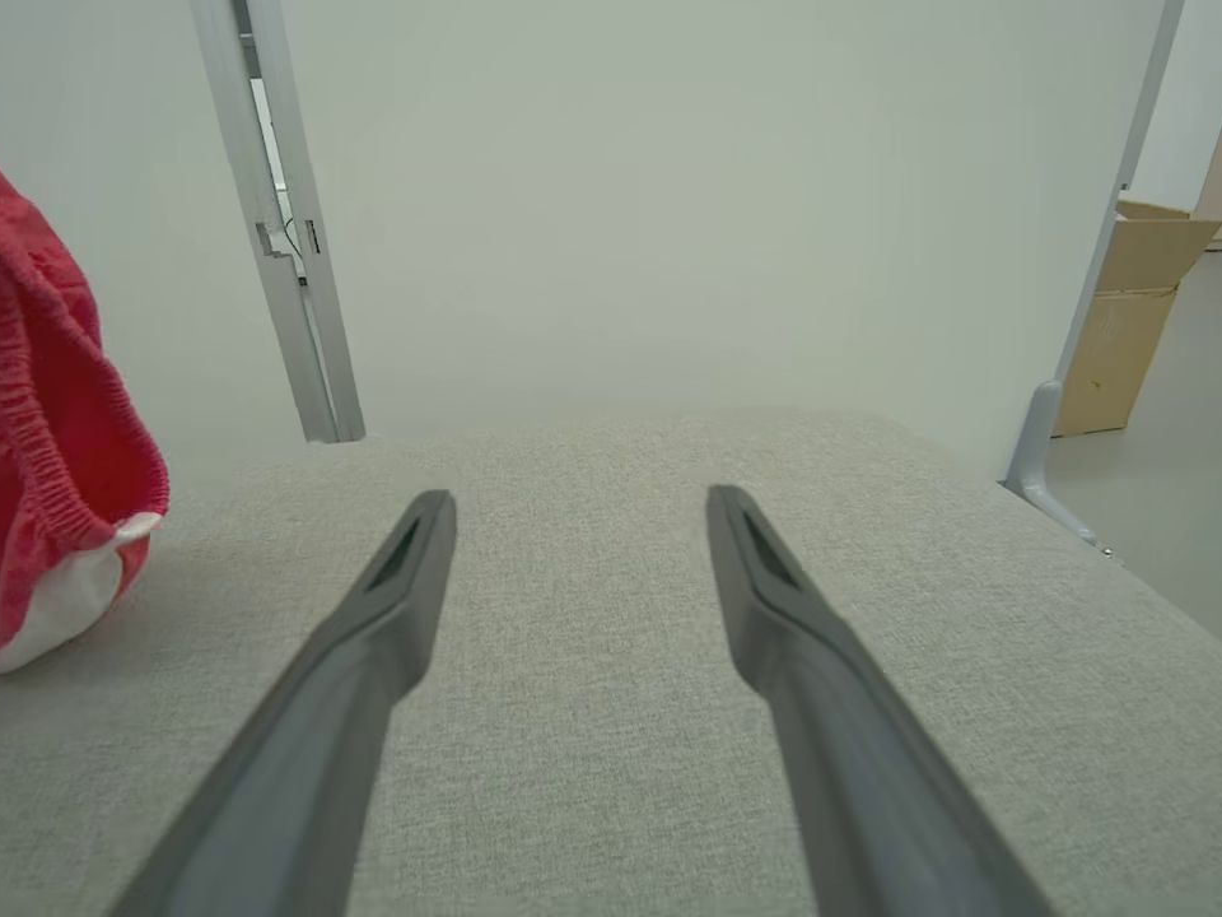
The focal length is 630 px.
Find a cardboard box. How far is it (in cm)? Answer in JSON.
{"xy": [1160, 240], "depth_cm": 104.8}
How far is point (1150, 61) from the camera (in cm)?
69.9
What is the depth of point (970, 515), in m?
0.374
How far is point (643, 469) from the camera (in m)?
0.421
